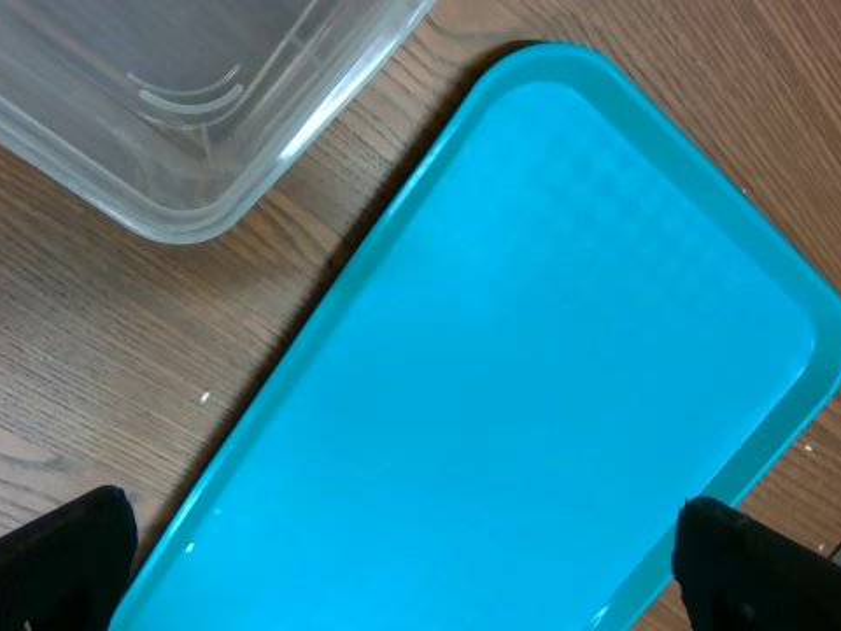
**How far should I advance the hand so its fingertips are level with the teal tray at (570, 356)? Report lengths in millimeters. Reply in plain English.**
Roughly 201 millimeters ahead of the tips.

**In the left-right direction, how far is the teal tray from the fingers? Report lengths in millimeters. Reply in plain English.**
Estimate: 91 millimeters right.

